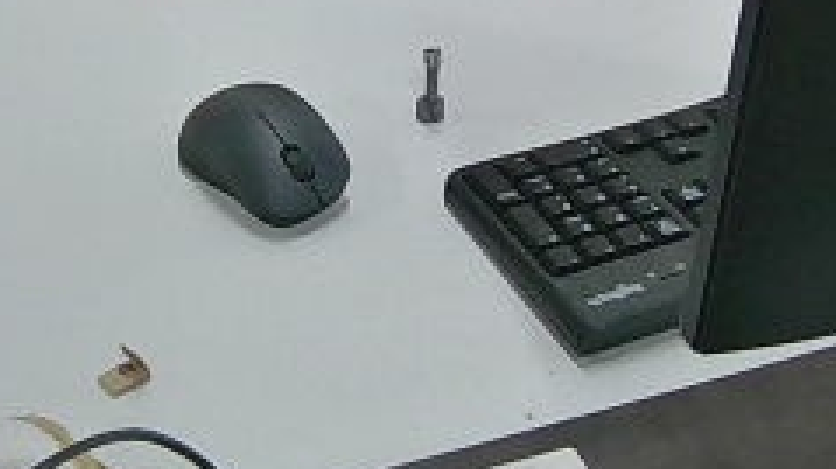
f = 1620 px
What width must the gripper clear to close on the mouse? A rough figure will do. Answer: 6 cm
Find the depth of the mouse. A rough figure will do. Answer: 81 cm
What depth would a depth sensor at the camera report for the keyboard? A rough figure will do. Answer: 78 cm
